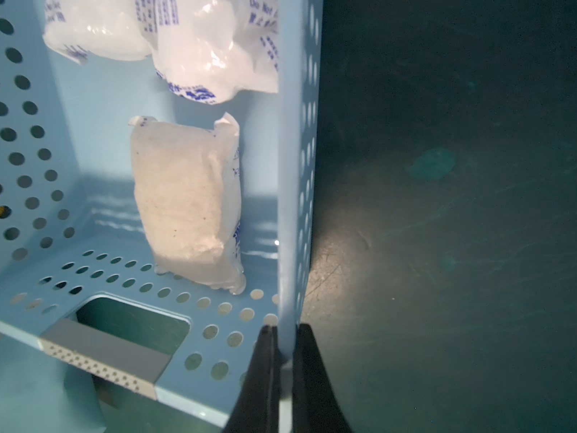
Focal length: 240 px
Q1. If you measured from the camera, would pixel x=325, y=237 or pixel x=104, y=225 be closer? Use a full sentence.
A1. Of pixel x=325, y=237 and pixel x=104, y=225, nearest the camera position is pixel x=325, y=237.

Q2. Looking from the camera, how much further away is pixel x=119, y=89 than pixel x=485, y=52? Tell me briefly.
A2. Along the depth axis, pixel x=119, y=89 lies beyond pixel x=485, y=52 by 4.6cm.

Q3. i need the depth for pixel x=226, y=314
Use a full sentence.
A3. As far as I can tell, pixel x=226, y=314 is 14.1cm from the camera.

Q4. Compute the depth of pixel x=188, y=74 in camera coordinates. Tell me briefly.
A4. Along the camera's viewing axis, pixel x=188, y=74 is 9.9cm out.

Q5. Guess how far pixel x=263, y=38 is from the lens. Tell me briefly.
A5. The camera is separated from pixel x=263, y=38 by 9.2cm.

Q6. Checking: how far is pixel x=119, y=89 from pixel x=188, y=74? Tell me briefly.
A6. Taking depth into account, pixel x=119, y=89 and pixel x=188, y=74 are 8.6cm apart.

